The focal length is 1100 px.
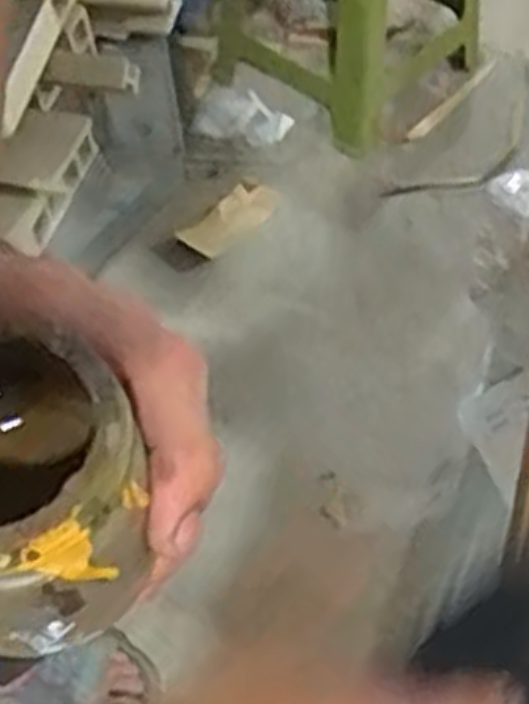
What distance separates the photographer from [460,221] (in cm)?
159.4

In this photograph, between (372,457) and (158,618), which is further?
(372,457)

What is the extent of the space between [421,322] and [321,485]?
303 mm

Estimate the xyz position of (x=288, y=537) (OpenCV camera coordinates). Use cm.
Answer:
(2.9, 22.3, 130.6)

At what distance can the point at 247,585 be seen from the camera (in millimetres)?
1244

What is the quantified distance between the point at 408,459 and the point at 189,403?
1175 mm

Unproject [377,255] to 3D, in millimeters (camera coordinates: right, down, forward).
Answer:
(165, -139, 1610)

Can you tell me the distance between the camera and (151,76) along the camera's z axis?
131.1cm

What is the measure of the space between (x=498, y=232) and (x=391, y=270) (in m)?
1.102

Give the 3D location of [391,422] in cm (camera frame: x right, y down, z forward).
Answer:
(16.7, 9.3, 143.4)

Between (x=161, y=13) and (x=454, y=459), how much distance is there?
2.124 feet

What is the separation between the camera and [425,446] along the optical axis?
139.9cm

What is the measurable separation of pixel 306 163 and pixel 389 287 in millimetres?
254

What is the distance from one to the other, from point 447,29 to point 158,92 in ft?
2.315

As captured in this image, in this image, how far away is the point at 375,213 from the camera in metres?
1.641

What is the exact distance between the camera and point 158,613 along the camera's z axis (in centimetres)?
120.9

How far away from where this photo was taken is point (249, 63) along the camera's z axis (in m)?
1.769

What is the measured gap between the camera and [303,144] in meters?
1.716

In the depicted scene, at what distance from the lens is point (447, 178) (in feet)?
5.389
